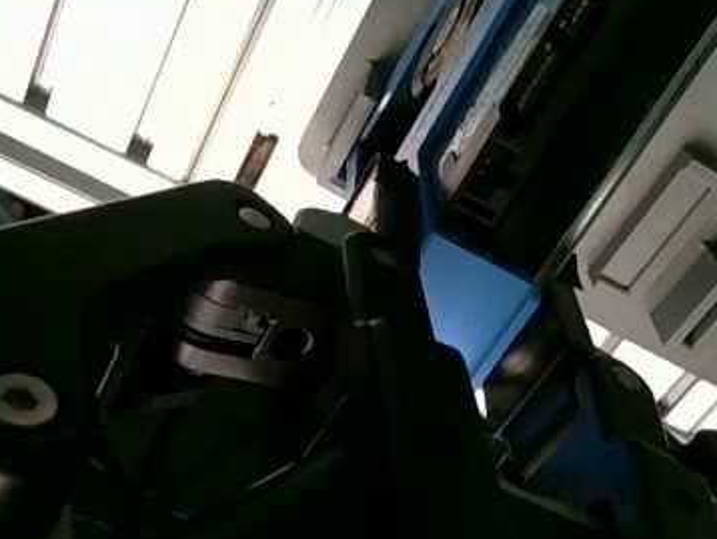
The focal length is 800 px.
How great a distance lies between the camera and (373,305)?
0.102m

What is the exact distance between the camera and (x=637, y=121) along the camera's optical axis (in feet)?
0.404

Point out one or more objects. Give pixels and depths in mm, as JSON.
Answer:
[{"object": "disk", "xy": [547, 57], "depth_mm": 125}, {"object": "fixture plate", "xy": [697, 217], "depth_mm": 277}]

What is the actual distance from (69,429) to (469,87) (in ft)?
0.333

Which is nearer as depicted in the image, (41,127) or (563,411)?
(563,411)

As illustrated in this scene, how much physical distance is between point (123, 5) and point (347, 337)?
217 mm

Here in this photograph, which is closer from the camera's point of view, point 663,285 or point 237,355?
point 237,355

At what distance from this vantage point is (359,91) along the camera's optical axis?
10.64 inches

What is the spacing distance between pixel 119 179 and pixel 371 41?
11.1cm

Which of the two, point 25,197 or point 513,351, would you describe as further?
point 25,197

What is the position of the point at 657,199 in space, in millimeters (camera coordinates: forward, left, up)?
(276, -106, 25)

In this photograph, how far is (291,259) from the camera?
0.367 feet

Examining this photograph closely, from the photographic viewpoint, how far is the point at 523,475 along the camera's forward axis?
0.396 ft

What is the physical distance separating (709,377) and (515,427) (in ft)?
0.731

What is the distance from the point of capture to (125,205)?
0.101 metres

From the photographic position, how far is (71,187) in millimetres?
311

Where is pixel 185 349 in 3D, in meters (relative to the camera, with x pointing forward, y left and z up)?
(0.104, 0.022, -0.010)

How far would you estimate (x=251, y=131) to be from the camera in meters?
0.294
